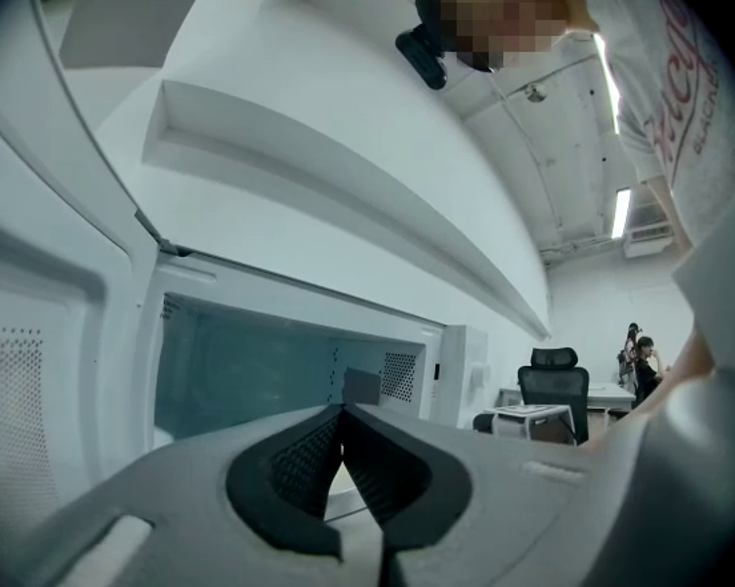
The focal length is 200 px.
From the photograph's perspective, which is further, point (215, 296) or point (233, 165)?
point (233, 165)

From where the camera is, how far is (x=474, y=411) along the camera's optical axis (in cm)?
26.6

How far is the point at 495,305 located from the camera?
145.3 cm

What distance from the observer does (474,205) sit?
104.0 centimetres

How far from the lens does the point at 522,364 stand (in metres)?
1.94

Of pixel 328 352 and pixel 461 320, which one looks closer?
pixel 328 352

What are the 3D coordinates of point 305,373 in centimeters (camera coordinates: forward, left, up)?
(40.6, 13.4, -17.6)

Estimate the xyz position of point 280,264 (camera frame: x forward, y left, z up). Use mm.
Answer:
(488, 224, 78)

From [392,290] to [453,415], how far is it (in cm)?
51.9

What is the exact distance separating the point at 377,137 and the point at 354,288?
0.51 m

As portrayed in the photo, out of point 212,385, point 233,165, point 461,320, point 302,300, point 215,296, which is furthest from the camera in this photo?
point 461,320

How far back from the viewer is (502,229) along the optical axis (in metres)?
1.39

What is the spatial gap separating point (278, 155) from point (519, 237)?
238.8cm

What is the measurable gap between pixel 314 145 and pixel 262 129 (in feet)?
0.49

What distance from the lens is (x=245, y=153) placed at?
461 millimetres

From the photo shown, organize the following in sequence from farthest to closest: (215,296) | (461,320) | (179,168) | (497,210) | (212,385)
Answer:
(497,210) > (461,320) > (179,168) > (212,385) > (215,296)

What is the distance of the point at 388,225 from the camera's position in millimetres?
775

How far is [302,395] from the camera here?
0.39 meters

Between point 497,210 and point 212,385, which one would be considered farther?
point 497,210

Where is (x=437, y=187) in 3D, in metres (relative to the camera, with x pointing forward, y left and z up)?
(0.772, -0.293, 0.438)

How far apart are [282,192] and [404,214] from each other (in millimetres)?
453

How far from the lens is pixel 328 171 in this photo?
574 millimetres

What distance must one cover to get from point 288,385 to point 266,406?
0.06m
